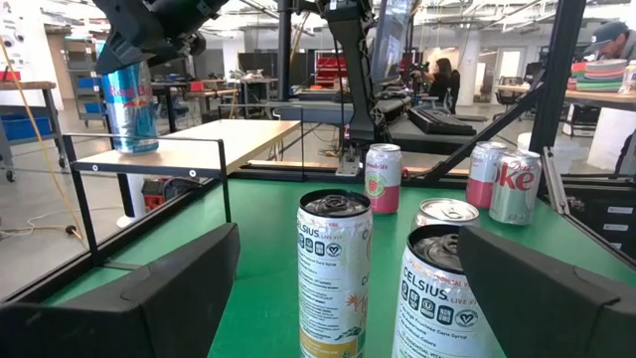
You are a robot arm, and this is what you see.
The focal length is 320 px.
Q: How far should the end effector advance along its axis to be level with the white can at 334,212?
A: 10.5 cm
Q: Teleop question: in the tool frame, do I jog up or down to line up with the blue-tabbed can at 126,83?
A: Up
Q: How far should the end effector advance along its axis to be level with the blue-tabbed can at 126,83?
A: 31.9 cm
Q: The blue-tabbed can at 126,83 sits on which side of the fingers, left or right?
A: Left
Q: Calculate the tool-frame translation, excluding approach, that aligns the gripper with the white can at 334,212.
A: Left: 0.1 cm / down: 4.0 cm
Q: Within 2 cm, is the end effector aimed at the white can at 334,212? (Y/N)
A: N
